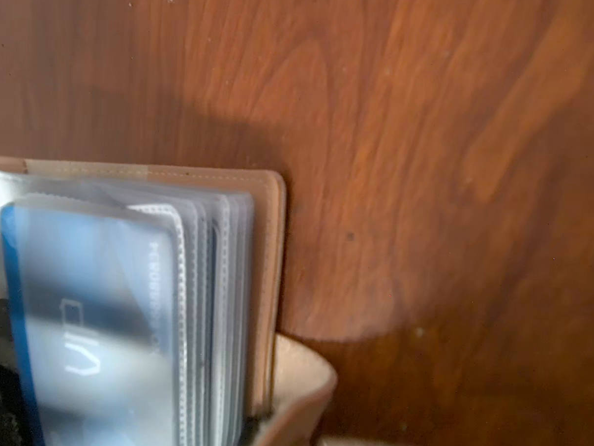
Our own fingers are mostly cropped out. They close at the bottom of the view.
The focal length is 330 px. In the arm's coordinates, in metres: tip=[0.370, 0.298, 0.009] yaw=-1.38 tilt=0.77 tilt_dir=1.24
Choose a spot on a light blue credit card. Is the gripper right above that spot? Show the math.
Light blue credit card: pixel (95, 325)
Spot straight below the gripper: (268, 435)
Offset right in the image ≈ -0.026 m
Offset up in the image ≈ 0.035 m
Image right, in the arm's axes = (cos(yaw), sin(yaw)) = (cos(-1.38), sin(-1.38)) = (0.190, -0.982)
Image up, in the arm's axes = (-sin(yaw), cos(yaw)) = (0.982, 0.190)
Move = offset right · image right + offset up · image up = -0.026 · (0.190, -0.982) + 0.035 · (0.982, 0.190) = (0.029, 0.032) m
Target = tip + move = (0.370, 0.298) + (0.029, 0.032) = (0.399, 0.330) m
Distance to move = √(0.029² + 0.032²) = 0.043 m
Lined up (within 0.02 m)? 0.043 ≥ 0.02, so no
